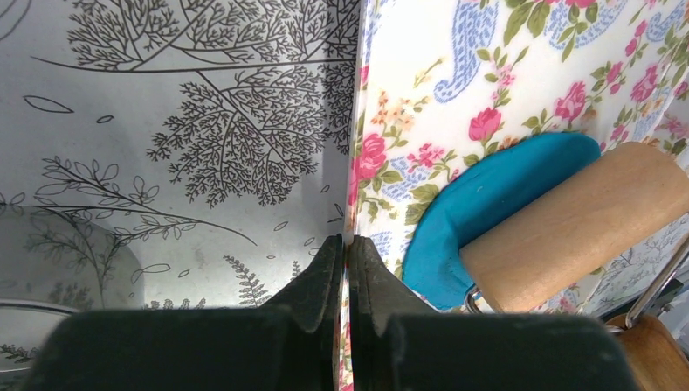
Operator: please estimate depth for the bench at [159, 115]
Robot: 102mm
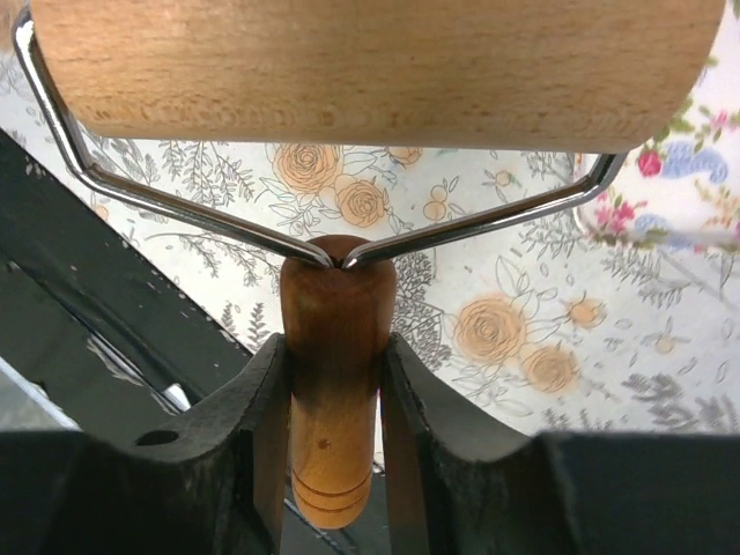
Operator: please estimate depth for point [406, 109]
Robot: 74mm
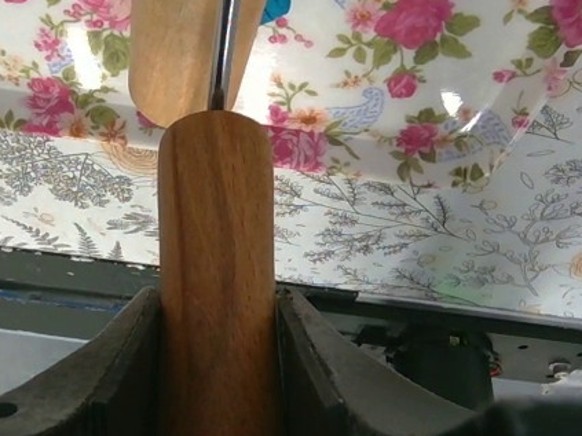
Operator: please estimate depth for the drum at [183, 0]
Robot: 169mm
